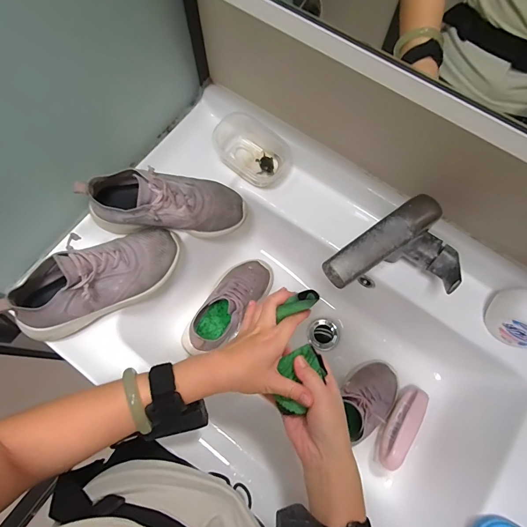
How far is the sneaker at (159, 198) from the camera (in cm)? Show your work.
Edges: (74, 192), (242, 198)
Physical span across the view ≈ 24.8 cm
Span in the image = √((242 - 74)² + (198 - 192)²) = 168 px
Focal length ≈ 340 px
Depth = focal length × physical span / span in the image = 340 × 24.8 / 168 = 50.2 cm
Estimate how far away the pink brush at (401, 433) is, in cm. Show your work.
Edges: (422, 389), (382, 467)
Physical span across the view ≈ 13.6 cm
Span in the image = √((422 - 382)² + (467 - 389)²) = 88 px
Depth = focal length × physical span / span in the image = 340 × 13.6 / 88 = 52.5 cm
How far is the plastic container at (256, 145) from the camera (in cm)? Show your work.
Edges: (217, 125), (285, 178)
Physical span across the view ≈ 14.4 cm
Span in the image = √((285 - 217)² + (178 - 125)²) = 86 px
Depth = focal length × physical span / span in the image = 340 × 14.4 / 86 = 56.9 cm
